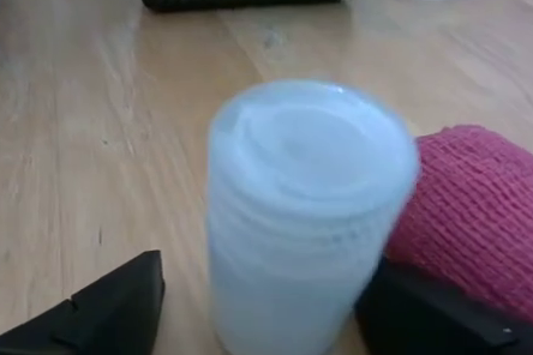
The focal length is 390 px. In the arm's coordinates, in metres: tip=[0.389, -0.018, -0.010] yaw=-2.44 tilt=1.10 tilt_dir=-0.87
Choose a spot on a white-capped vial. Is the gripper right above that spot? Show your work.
White-capped vial: at (304, 222)
Where the gripper would land: (254, 266)
Error right in the image ~ 0.004 m
Error up in the image ~ -0.019 m (measured parallel to the ground, though from here the point appears above the landing spot)
Image right, in the arm's axes = (cos(yaw), sin(yaw)) = (cos(-2.44), sin(-2.44)) = (-0.764, -0.645)
Image up, in the arm's axes = (-sin(yaw), cos(yaw)) = (0.645, -0.764)
Move = error right * image right + error up * image up = 0.004 * (-0.764, -0.645) + (-0.019) * (0.645, -0.764) = (-0.015, 0.012) m
Target = tip + move = (0.389, -0.018) + (-0.015, 0.012) = (0.374, -0.006) m
Distance to move = sqrt((-0.015)**2 + 0.012**2) = 0.019 m
Lined up (within 0.02 m)? 0.019 < 0.02, so yes
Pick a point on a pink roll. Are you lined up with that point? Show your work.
Pink roll: at (486, 216)
Where the gripper would land: (254, 266)
Error right in the image ~ 0.047 m
Error up in the image ~ -0.007 m (measured parallel to the ground, though from here the point appears above the landing spot)
Image right, in the arm's axes = (cos(yaw), sin(yaw)) = (cos(-2.44), sin(-2.44)) = (-0.764, -0.645)
Image up, in the arm's axes = (-sin(yaw), cos(yaw)) = (0.645, -0.764)
Move = error right * image right + error up * image up = 0.047 * (-0.764, -0.645) + (-0.007) * (0.645, -0.764) = (-0.040, -0.025) m
Target = tip + move = (0.389, -0.018) + (-0.040, -0.025) = (0.349, -0.043) m
Distance to move = sqrt((-0.040)**2 + (-0.025)**2) = 0.047 m
Lined up (within 0.02 m)? 0.047 >= 0.02, so no
